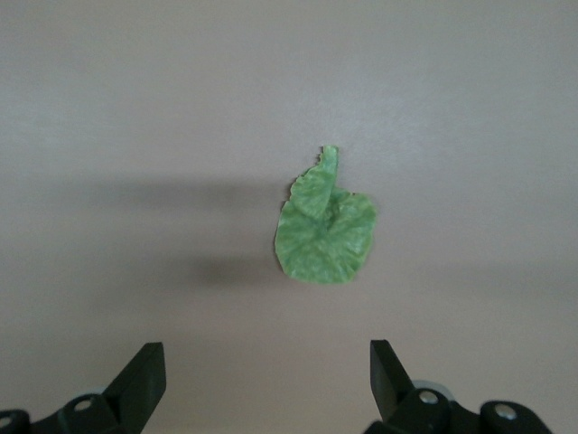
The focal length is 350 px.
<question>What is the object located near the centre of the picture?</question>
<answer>It appears to be a leafy piece resembling lettuce.</answer>
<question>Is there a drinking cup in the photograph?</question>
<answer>No, there is not.</answer>
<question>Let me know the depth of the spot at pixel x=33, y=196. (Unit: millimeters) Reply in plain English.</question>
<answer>Roughly 394 mm from the viewpoint.</answer>
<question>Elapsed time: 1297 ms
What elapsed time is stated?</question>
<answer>1297 ms</answer>
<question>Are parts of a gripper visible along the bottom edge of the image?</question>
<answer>Yes, two gripper fingers are visible along the bottom edge.</answer>
